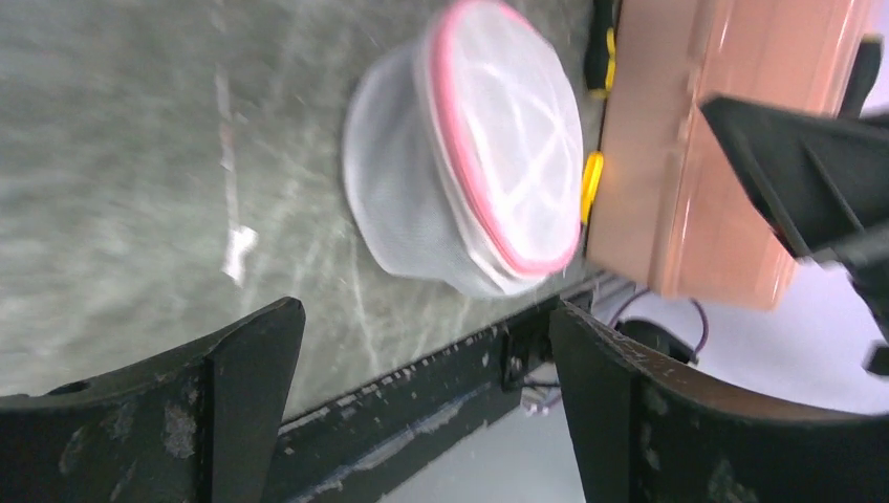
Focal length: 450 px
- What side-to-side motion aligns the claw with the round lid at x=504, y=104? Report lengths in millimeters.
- Right: 34 millimetres
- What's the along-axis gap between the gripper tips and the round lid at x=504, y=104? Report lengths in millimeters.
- Around 107 millimetres
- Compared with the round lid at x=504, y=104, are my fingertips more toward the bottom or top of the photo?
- Bottom
